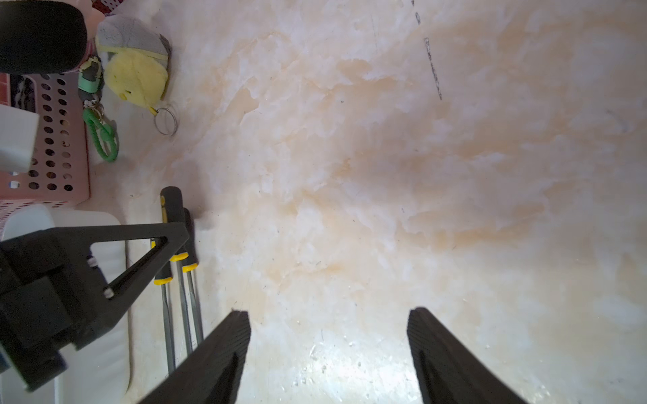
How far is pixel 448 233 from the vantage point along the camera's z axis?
0.147 m

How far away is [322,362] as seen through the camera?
179 millimetres

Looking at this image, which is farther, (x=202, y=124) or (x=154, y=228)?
(x=202, y=124)

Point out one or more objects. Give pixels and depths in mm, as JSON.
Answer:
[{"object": "green keychain", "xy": [101, 136], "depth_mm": 309}, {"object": "yellow plush keychain", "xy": [136, 76], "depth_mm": 233}]

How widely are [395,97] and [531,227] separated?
112 mm

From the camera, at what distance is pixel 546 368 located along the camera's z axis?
0.125 meters

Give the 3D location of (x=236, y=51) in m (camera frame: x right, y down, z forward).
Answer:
(-0.089, -0.138, 0.227)

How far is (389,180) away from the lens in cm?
16.3

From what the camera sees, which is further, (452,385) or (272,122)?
(272,122)

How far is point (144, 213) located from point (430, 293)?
0.324 m

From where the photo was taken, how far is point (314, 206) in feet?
0.610

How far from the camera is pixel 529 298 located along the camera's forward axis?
129 mm

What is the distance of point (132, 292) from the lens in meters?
0.158

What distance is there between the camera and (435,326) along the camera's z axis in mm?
80

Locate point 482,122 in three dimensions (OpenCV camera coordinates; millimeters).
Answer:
(98, -45, 141)

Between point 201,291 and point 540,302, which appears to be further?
point 201,291

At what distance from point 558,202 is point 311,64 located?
190 millimetres

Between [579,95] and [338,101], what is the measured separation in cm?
14.2
